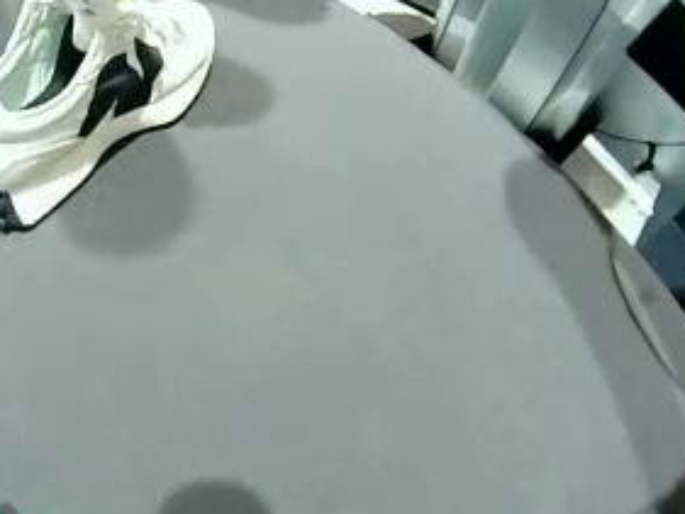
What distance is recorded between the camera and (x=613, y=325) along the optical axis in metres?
0.449

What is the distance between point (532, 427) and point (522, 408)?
0.055ft

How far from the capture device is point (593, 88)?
2.784 ft

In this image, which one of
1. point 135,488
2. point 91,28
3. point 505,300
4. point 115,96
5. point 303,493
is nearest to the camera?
point 135,488

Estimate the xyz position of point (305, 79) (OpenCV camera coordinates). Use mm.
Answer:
(-29, -182, 505)

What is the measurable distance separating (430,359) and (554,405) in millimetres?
117

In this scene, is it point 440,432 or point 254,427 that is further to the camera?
point 440,432

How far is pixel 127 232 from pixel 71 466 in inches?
6.80

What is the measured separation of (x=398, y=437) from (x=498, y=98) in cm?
73.4

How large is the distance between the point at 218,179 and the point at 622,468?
16.31 inches

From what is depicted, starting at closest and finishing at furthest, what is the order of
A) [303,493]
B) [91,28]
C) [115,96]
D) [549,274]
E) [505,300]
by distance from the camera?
1. [303,493]
2. [91,28]
3. [115,96]
4. [505,300]
5. [549,274]

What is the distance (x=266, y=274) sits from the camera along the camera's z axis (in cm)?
36.4

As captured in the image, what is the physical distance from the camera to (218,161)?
411 mm

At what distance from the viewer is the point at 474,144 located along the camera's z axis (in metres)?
0.520

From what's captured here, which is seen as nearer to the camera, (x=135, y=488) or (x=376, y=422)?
(x=135, y=488)

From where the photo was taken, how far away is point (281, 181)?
0.417 meters

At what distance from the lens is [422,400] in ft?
1.135

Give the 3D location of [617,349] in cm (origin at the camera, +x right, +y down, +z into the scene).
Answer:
(26.6, 7.0, 43.6)

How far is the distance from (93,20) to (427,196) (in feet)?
1.000

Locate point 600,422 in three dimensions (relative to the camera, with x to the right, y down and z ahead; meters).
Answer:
(0.228, 0.124, 0.386)

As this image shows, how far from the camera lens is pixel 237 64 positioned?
0.493m

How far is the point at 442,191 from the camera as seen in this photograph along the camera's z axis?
465 mm

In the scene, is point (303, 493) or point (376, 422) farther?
point (376, 422)
